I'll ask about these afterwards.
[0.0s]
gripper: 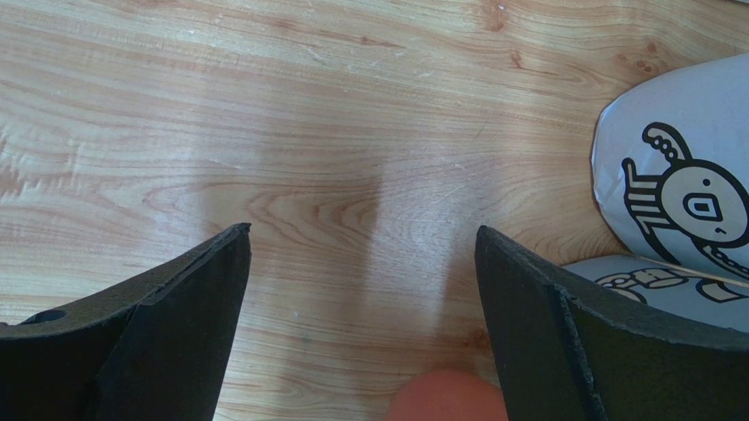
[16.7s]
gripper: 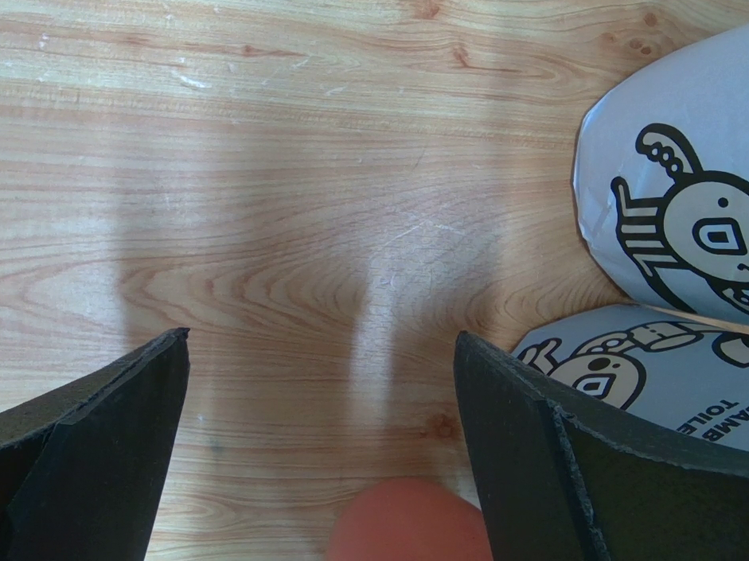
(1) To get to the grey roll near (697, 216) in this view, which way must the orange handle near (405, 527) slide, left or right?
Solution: Right.
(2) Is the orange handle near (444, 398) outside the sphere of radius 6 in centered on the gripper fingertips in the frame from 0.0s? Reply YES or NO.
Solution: NO.
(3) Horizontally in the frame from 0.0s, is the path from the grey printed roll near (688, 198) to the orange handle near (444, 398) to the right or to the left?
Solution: Left.
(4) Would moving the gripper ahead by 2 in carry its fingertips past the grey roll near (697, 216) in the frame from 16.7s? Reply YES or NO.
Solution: YES.
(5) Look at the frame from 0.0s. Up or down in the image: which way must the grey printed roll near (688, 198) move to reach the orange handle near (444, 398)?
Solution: Down.
